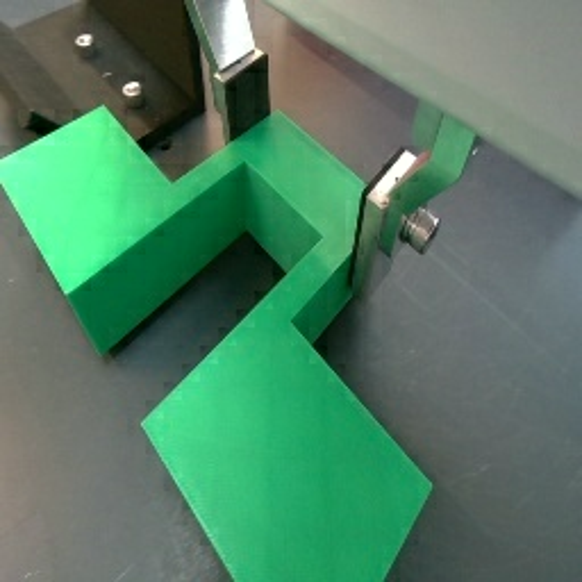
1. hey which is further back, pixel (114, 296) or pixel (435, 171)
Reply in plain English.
Pixel (114, 296), by depth.
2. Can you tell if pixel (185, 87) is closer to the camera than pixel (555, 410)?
No
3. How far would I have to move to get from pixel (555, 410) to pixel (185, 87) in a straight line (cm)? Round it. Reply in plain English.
My estimate is 21 centimeters.
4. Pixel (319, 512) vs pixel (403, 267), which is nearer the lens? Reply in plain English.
I'd say pixel (319, 512).
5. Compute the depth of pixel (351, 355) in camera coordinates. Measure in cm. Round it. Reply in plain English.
Close to 14 centimeters.
